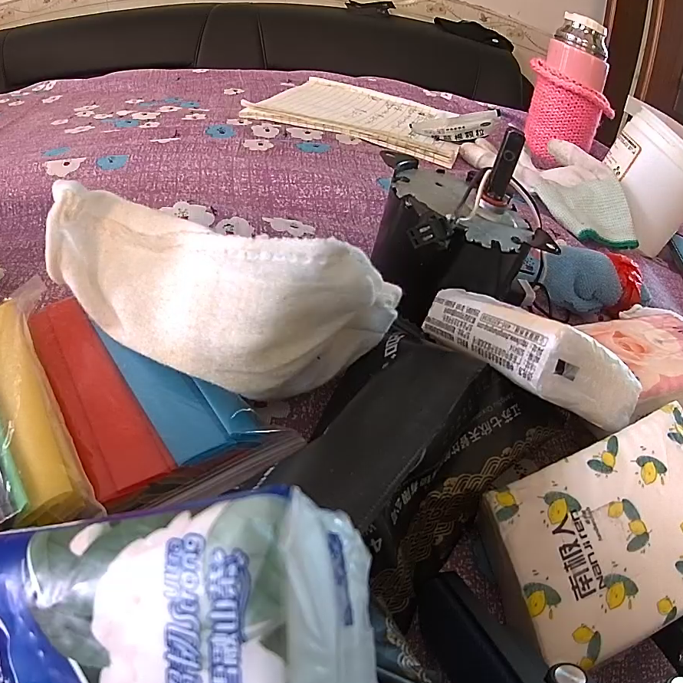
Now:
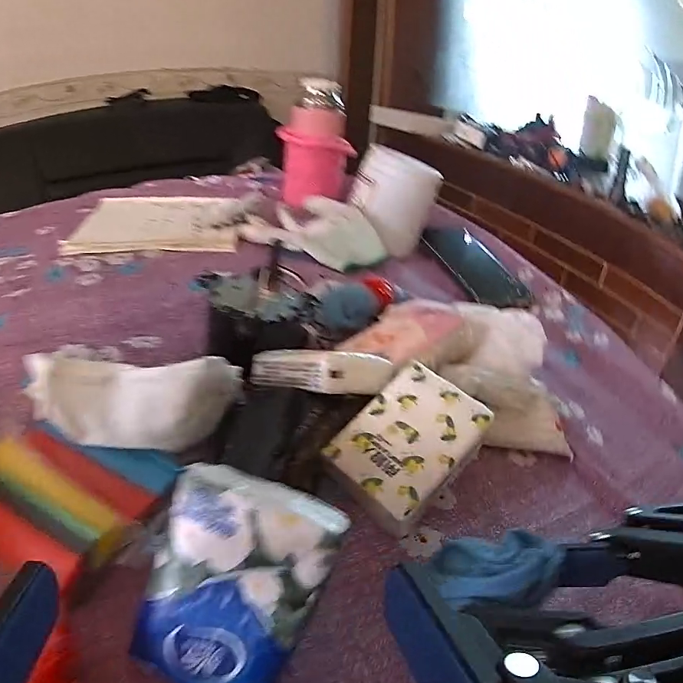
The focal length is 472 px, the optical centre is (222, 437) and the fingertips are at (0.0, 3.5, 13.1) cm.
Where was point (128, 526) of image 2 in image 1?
[86, 507]
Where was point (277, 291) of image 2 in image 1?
[497, 208]
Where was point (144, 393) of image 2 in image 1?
[210, 280]
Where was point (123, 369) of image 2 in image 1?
[191, 232]
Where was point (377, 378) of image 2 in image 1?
[619, 404]
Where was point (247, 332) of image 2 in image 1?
[434, 242]
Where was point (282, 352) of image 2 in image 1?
[485, 299]
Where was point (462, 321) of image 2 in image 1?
out of view
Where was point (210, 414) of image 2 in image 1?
[324, 353]
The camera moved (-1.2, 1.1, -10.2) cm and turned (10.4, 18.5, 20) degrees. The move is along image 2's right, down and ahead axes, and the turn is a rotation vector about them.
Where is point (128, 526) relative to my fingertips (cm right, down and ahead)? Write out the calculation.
Same point in image 1: (86, 507)
Lens distortion: small
With the camera's turn undone = (86, 507) rotated by (-10.4, -18.5, -20) degrees = (-56, 699)
Parallax in x = -56 - 128 = -184 px
Pixels from centre = -56 - 222 = -278 px
Depth = (focal length × move right - pixels from centre × move ahead) / parallax = (472 × (-1.2) - (-278) × (-10.2)) / (-184) = (-566.4 - 2835.6) / (-184) = -3402 / (-184) = 18.5 cm
Right of the camera ≈ -3.8 cm
Down from the camera ≈ 3.6 cm
From the fingertips = (right, down, depth) - fingertips = (-3.8, 3.6, 18.5) - (0.0, 3.5, 13.1) = (-3.8, 0.1, 5.4) cm
Between the fingers? no
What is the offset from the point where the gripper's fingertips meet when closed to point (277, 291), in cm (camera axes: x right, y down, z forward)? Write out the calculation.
Same point in image 1: (497, 208)
Lens distortion: too large to triangulate
Depth by eye ≈ 27.2 cm
Right of the camera ≈ 3.3 cm
Down from the camera ≈ -8.7 cm
From the fingertips = (right, down, depth) - fingertips = (3.3, -8.7, 27.2) - (0.0, 3.5, 13.1) = (3.3, -12.2, 14.1) cm
Between the fingers? no
